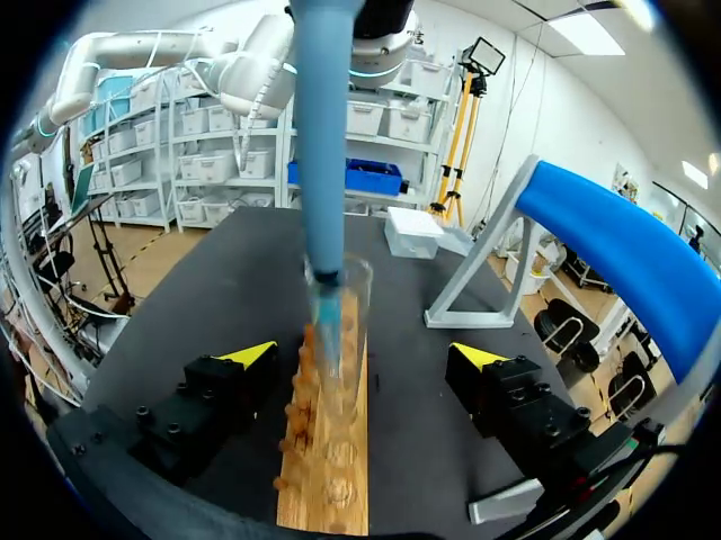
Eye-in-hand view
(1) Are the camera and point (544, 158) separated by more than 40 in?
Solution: Yes.
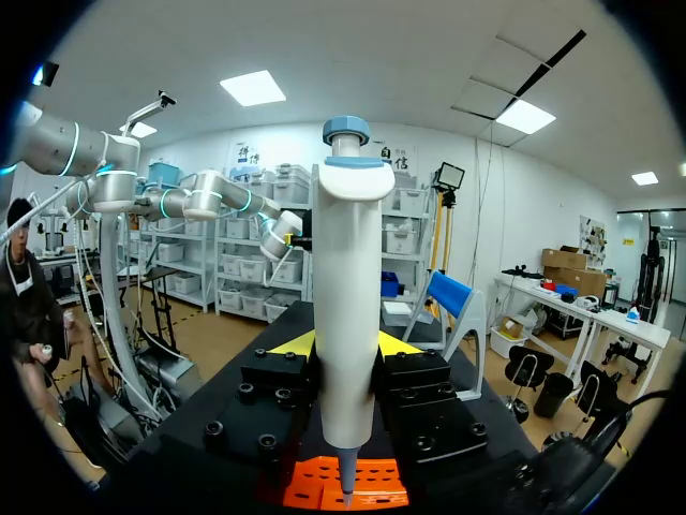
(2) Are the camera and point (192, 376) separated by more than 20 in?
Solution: Yes.
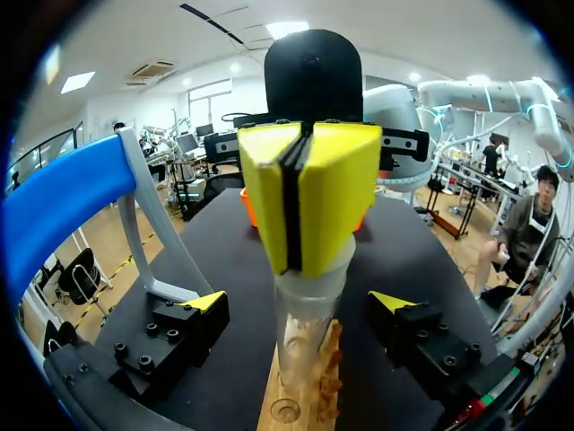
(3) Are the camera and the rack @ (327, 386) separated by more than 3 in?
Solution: Yes.
